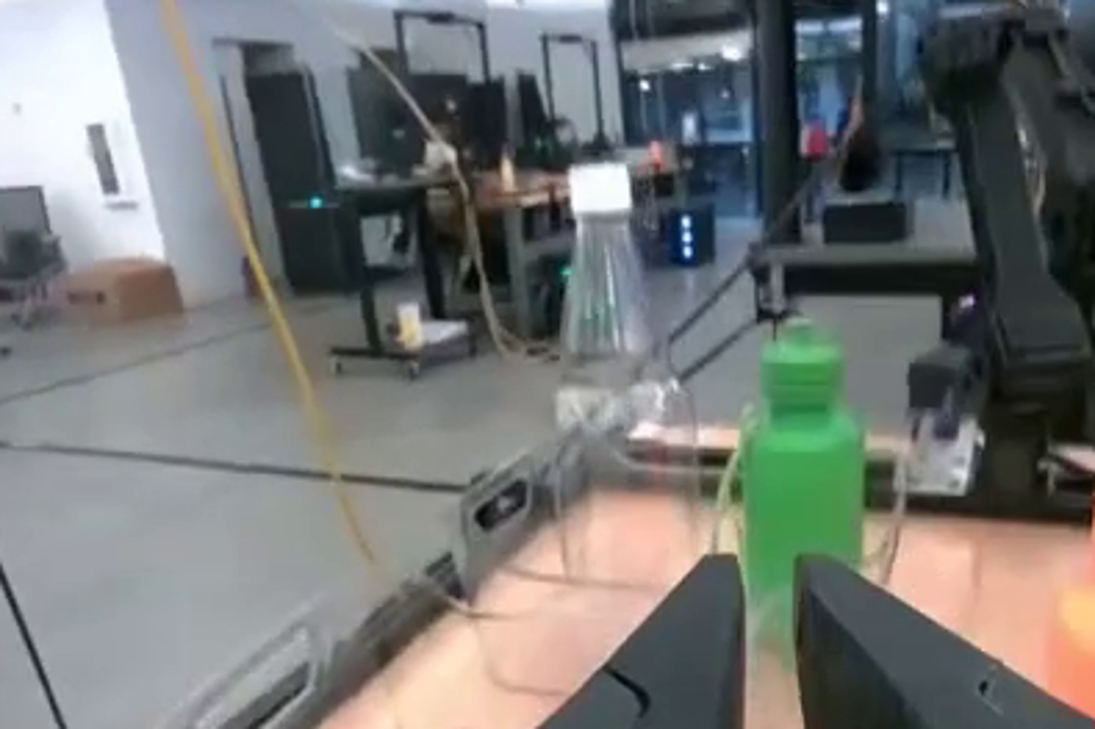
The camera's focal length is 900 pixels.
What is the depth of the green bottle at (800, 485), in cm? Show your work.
True size ≈ 6.8 cm
Opposite edges: (744, 485), (863, 485)
Size in pixels = 863 - 744 = 119 px
Depth = focal length × true size / size in pixels = 900 × 6.8 / 119 = 51.4 cm
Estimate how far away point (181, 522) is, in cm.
294.7
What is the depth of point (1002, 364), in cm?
66.2
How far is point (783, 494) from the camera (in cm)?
50.7
